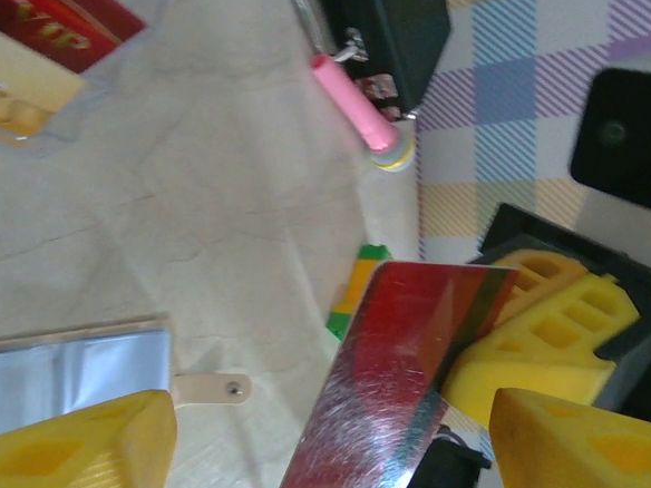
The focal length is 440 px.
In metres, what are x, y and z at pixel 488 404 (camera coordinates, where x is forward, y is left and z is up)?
(0.108, -0.041, -0.040)

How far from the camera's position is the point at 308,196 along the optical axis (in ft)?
1.405

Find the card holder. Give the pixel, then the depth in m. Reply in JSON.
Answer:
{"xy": [61, 369], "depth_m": 0.226}

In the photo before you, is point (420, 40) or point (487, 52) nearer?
point (420, 40)

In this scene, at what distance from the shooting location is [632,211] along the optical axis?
0.486 feet

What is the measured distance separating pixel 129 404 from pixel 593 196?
16.3 centimetres

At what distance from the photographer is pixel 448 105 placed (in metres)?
0.698

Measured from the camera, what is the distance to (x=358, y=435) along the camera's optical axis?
0.334ft

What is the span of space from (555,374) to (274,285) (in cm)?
30.1

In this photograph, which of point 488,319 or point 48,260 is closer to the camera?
point 488,319

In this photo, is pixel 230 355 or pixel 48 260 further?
pixel 230 355

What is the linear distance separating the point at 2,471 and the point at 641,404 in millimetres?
175

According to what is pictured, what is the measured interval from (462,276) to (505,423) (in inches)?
1.22

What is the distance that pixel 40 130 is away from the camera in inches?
8.78

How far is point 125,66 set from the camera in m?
0.262

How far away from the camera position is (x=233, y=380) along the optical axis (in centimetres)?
31.0

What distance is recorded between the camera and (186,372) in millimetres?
307

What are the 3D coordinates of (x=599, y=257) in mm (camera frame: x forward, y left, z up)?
(151, -95, -5)
